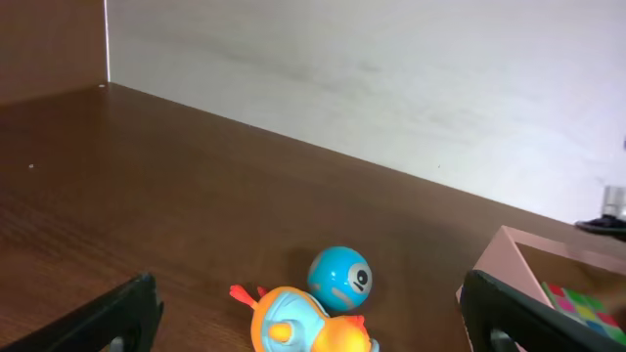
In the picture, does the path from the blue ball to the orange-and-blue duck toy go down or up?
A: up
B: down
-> B
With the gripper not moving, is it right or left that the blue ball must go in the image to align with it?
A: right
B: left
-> B
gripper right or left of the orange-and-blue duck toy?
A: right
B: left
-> A
